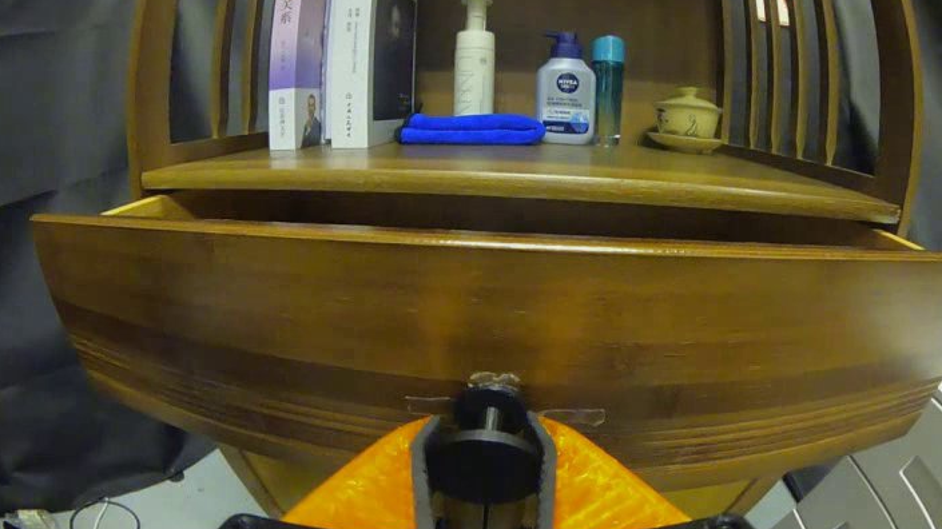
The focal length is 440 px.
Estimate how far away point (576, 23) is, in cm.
48.2
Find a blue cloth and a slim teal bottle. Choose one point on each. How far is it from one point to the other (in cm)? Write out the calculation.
Blue cloth: pixel (473, 128), depth: about 39.1 cm
Slim teal bottle: pixel (604, 48), depth: about 40.8 cm
Offset in the image plane: about 17.8 cm
Depth offset = 40.8 - 39.1 = 1.7 cm
Straight-line distance = sqrt(offset in the image plane^2 + depth offset^2) = sqrt(17.8^2 + 1.7^2) = 17.9 cm
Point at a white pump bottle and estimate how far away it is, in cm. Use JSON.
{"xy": [473, 52], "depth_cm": 41.7}
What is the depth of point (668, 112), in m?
0.42
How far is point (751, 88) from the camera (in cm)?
39.7
